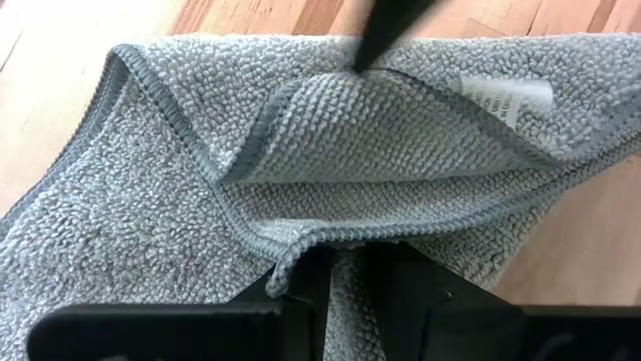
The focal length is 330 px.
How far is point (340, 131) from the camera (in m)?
0.097
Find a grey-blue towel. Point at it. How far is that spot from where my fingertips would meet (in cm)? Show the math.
Where the fingertips would meet: at (353, 240), depth ≈ 11.0 cm
Grey-blue towel: at (150, 201), depth ≈ 10.4 cm
Ahead = object depth - fingertip depth = 10.4 - 11.0 = -0.6 cm
Right of the fingertips ≈ -6.6 cm
Down from the fingertips ≈ -1.4 cm
Total distance = sqrt(ahead^2 + right^2 + down^2) = sqrt((-0.6)^2 + (-6.6)^2 + (-1.4)^2) = 6.8 cm
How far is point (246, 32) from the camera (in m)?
0.106
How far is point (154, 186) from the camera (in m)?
0.105
